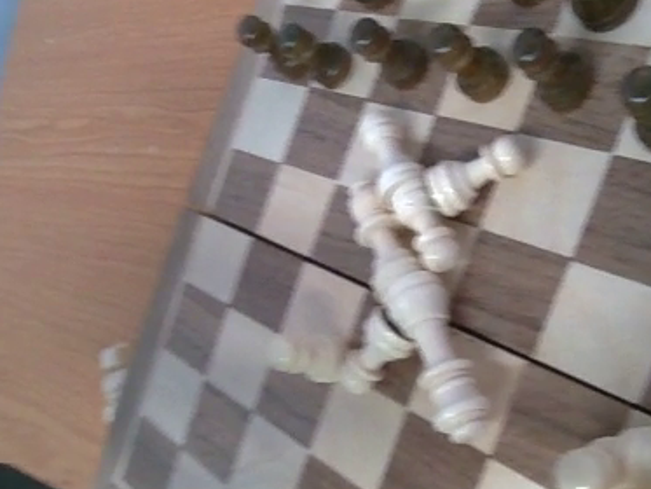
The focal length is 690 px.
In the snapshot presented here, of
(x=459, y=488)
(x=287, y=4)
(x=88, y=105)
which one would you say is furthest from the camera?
(x=88, y=105)

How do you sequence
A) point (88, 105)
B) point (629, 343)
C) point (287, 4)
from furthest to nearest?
point (88, 105) > point (287, 4) > point (629, 343)

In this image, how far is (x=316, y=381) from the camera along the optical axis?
0.750 feet

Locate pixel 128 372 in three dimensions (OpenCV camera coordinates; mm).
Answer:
(-85, 56, 301)

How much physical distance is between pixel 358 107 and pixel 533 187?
77 mm

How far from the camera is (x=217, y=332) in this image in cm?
26.7

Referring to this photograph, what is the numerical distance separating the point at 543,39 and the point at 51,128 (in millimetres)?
364

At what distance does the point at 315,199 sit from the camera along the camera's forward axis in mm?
246

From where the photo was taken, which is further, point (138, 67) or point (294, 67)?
point (138, 67)

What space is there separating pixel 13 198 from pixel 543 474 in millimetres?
411

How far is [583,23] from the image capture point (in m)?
0.188

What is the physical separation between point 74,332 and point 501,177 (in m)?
0.282

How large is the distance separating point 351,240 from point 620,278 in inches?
3.62

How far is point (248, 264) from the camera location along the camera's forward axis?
0.861 feet

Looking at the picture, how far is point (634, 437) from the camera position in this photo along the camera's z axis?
144 millimetres

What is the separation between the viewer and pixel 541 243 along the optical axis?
0.603ft

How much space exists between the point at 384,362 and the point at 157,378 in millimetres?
123

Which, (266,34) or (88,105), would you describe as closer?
(266,34)

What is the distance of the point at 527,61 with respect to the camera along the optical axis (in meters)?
0.171

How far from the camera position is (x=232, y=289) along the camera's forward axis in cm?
26.6

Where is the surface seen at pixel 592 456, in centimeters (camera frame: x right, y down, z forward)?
(5.7, 4.5, 13.8)

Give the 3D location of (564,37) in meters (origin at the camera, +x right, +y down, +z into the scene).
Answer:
(0.068, -0.059, 0.193)

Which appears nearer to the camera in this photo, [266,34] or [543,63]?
[543,63]
